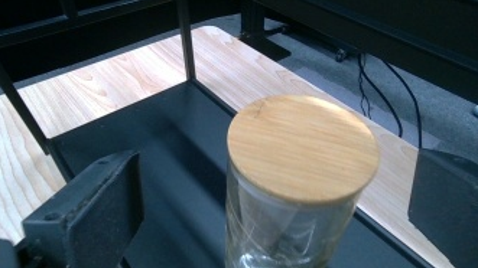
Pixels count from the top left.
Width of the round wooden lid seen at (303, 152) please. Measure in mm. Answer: 65mm.
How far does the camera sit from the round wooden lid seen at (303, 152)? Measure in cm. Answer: 13.5cm.
